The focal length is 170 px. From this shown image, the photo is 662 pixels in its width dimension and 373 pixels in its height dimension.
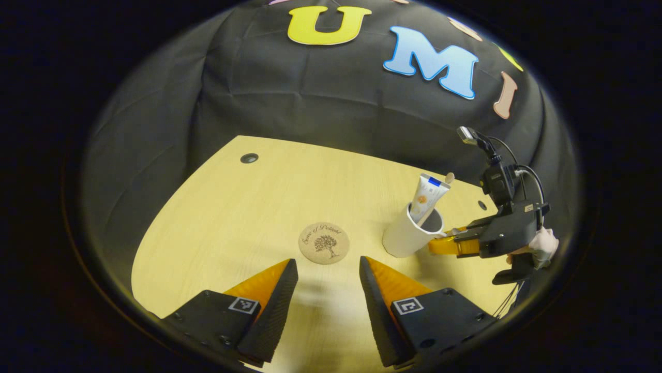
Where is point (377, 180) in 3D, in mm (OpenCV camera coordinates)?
(149, -31, 511)

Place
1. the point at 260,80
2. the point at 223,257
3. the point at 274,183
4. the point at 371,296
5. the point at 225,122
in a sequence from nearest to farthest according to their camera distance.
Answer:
1. the point at 371,296
2. the point at 223,257
3. the point at 274,183
4. the point at 260,80
5. the point at 225,122

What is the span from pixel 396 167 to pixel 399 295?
0.57 meters

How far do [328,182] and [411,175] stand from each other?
12.93 inches

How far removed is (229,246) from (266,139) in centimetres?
48.7

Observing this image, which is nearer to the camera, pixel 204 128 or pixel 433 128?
pixel 433 128

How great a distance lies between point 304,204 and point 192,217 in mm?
283

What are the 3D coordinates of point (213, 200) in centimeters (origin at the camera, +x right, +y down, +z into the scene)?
(-29.0, 3.4, 32.9)

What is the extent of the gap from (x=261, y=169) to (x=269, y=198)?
0.13 m

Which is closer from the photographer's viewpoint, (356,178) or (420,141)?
(356,178)

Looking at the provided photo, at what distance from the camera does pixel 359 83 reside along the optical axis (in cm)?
53.1

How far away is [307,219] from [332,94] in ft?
1.91

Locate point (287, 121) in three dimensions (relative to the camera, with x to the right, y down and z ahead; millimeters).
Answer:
(-210, -361, 701)

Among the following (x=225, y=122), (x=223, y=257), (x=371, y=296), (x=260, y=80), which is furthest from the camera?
(x=225, y=122)

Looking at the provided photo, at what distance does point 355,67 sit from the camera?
1.584 feet

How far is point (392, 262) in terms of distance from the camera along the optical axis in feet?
0.97

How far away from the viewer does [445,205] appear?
463mm

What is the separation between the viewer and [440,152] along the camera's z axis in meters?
0.64

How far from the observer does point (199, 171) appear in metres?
0.39

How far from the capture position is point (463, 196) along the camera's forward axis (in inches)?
20.86

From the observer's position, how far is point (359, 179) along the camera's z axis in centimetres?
49.7

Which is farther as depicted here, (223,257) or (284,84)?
(284,84)

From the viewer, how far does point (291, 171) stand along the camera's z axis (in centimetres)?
46.6
